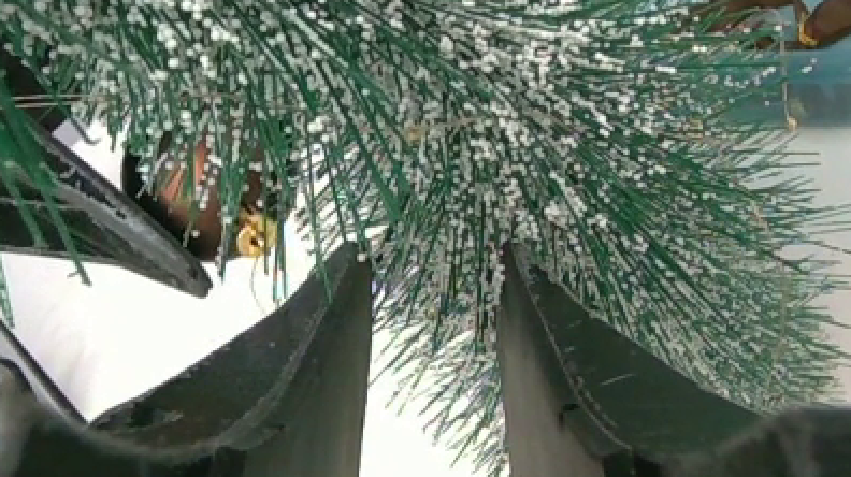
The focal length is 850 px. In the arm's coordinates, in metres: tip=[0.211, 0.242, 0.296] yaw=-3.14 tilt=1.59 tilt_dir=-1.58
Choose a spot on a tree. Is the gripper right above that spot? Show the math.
Tree: pixel (387, 11)
Spot straight below the gripper: (429, 263)
Offset right in the picture ≈ 0.017 m (measured parallel to the ground, though from here the point appears left of the landing spot)
Offset up in the picture ≈ 0.008 m
Picture right, in the arm's axes = (cos(yaw), sin(yaw)) = (cos(-3.14), sin(-3.14)) = (-1.000, -0.002)
Picture up, in the arm's axes = (-sin(yaw), cos(yaw)) = (0.002, -1.000)
Move = offset right · picture right + offset up · picture up = 0.017 · (-1.000, -0.002) + 0.008 · (0.002, -1.000) = (-0.017, -0.008) m
Target = tip + move = (0.211, 0.242) + (-0.017, -0.008) = (0.194, 0.234) m
Length of the move = √((-0.017)² + (-0.008)²) = 0.019 m
Lined up (within 0.02 m)? 0.019 < 0.02, so yes
